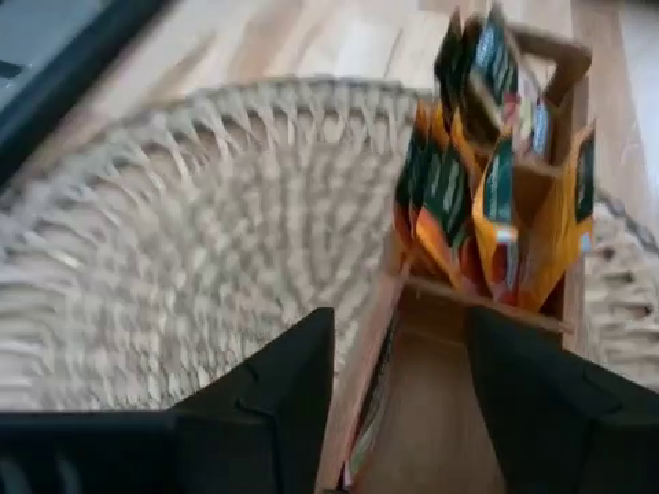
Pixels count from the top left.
Estimate how far pixel (x=109, y=89) lies from pixel (x=43, y=291) in the physical scene. Answer in cm. No need to be exact. 14 cm.
Can you tell how far pixel (x=501, y=279) is from the camera in cm? No need to be exact. 17 cm.
At what distance from the camera does pixel (x=109, y=89) appear in cm? No need to be exact. 29 cm.
From pixel (x=26, y=213), how far is pixel (x=298, y=279) in cm? No need to be exact. 14 cm.
